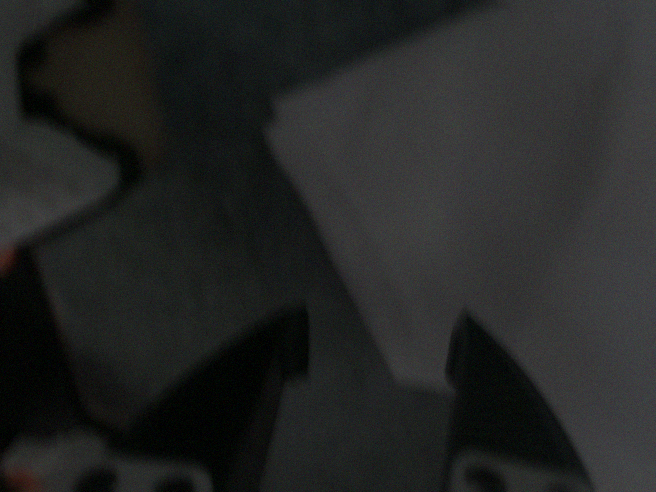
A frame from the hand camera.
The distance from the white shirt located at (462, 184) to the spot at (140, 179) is 108 mm.
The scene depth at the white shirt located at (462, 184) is 150 mm.
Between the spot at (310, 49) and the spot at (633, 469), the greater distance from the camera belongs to the spot at (633, 469).
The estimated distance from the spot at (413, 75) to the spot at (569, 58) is 42 mm.
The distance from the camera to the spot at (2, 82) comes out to 122 mm.
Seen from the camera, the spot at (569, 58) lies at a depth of 128 mm.
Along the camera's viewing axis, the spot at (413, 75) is 133 mm out.
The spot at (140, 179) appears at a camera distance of 159 mm.
